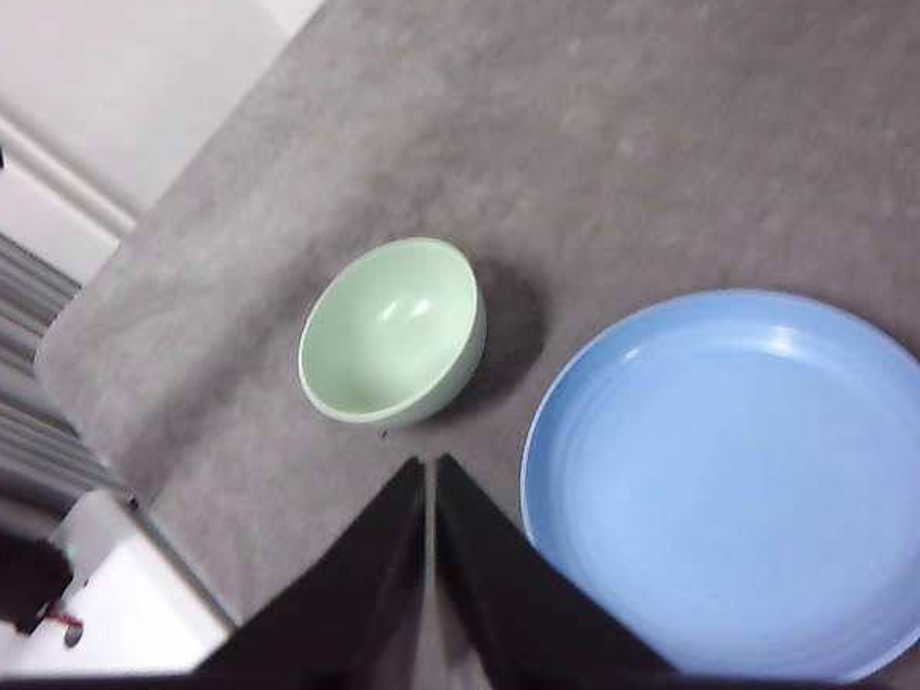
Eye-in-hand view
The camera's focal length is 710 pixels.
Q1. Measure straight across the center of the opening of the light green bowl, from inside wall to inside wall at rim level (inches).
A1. 5

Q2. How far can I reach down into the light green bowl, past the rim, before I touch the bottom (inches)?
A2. 2

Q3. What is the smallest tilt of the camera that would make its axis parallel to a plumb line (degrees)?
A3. 41

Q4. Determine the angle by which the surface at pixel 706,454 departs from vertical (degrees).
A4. 88

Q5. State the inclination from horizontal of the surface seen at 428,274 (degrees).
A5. 53

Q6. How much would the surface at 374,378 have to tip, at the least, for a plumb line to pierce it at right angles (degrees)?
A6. 26

